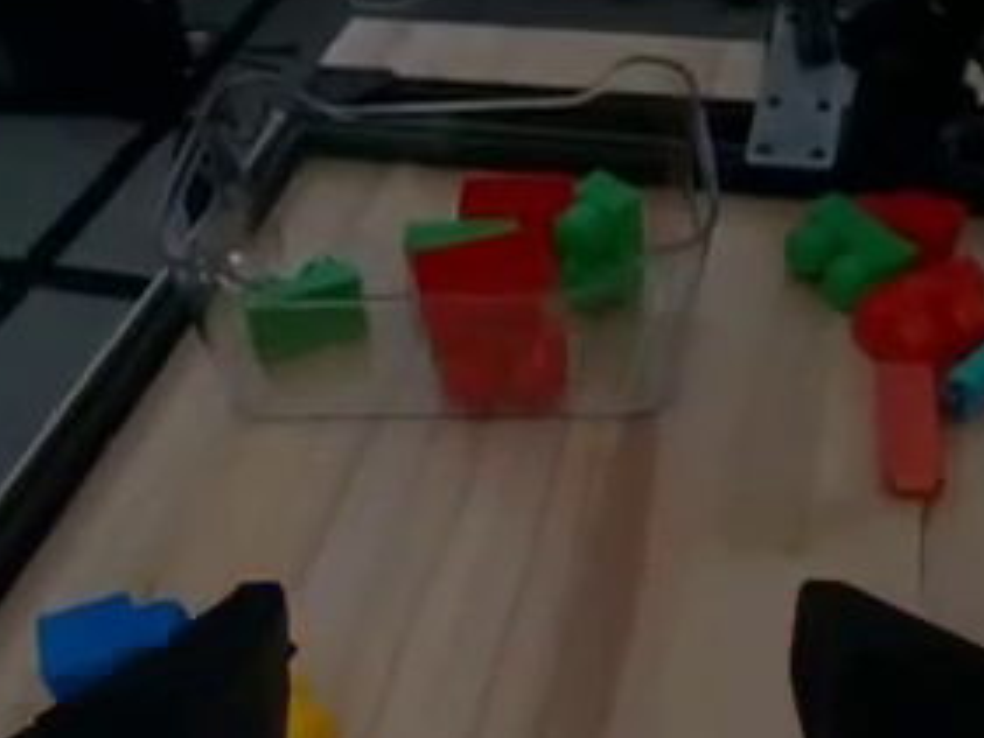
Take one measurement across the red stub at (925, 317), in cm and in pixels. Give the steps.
Real size ≈ 4.8 cm
Edge pixels: (910, 277), (946, 368)
Size in pixels = √((946 - 910)² + (368 - 277)²) = 98 px
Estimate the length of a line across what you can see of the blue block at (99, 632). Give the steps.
Real size ≈ 4.8 cm
Edge pixels: (42, 666), (151, 603)
Size in pixels = √((151 - 42)² + (666 - 603)²) = 126 px
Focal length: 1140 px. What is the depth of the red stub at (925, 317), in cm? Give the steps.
Distance = focal length × real size / size in pixels = 1140 × 4.8 / 98 = 55.8 cm
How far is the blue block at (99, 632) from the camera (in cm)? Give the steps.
Distance = focal length × real size / size in pixels = 1140 × 4.8 / 126 = 43.4 cm
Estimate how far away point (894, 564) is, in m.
0.481
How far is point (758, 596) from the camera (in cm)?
47.6
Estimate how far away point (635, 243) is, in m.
0.580
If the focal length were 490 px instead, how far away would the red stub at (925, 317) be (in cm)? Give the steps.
Distance = focal length × real size / size in pixels = 490 × 4.8 / 98 = 24.0 cm
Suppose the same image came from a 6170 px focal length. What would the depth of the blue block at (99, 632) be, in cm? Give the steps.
Distance = focal length × real size / size in pixels = 6170 × 4.8 / 126 = 235.0 cm
